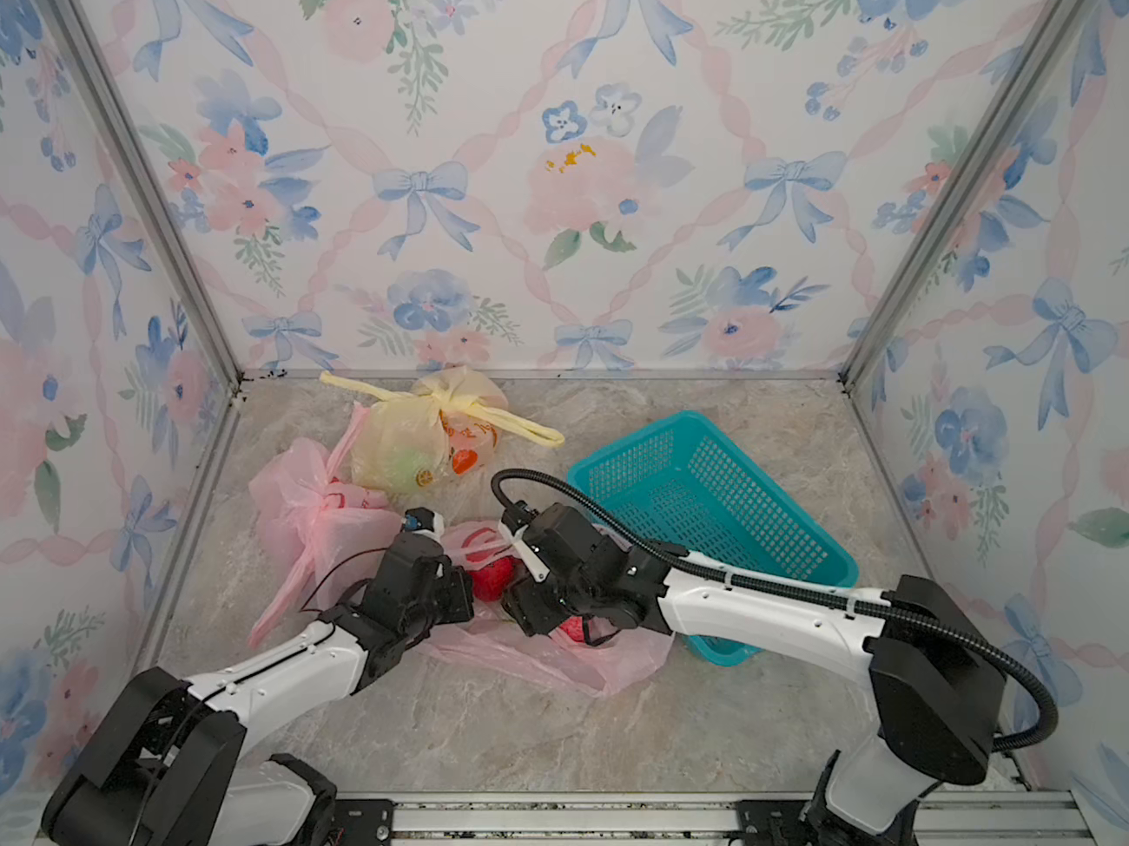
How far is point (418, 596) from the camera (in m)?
0.71
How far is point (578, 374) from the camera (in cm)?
126.8
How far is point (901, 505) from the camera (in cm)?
111.4
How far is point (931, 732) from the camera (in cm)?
44.7
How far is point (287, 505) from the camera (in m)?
0.87
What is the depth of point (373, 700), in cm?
86.1
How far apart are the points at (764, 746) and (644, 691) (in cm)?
16.0
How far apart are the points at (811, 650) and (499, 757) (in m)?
0.46
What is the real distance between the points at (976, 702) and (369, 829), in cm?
63.5
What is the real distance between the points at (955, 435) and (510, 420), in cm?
68.5
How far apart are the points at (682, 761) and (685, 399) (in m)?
0.63
